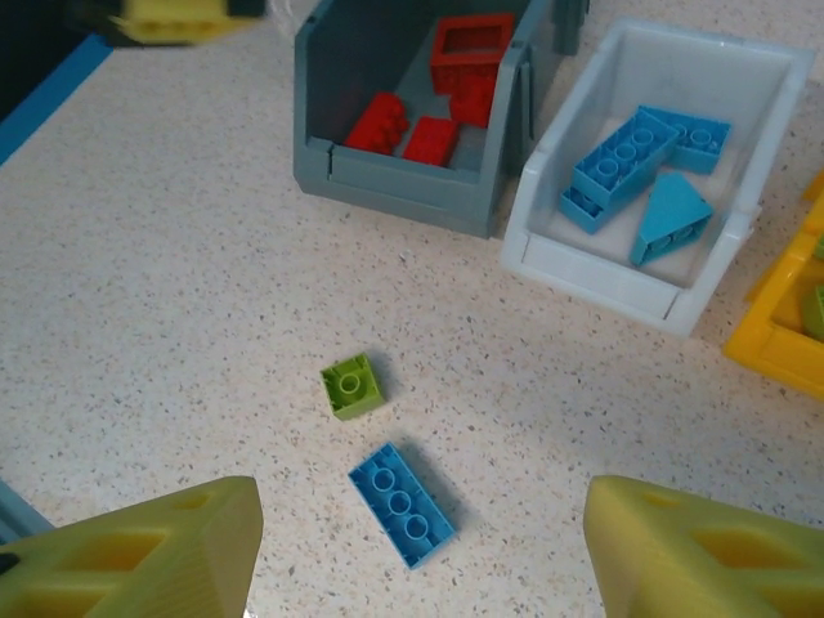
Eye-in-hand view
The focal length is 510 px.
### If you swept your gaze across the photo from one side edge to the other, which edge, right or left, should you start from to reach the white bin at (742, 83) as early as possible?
Right.

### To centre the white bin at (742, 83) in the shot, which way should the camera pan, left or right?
Right.

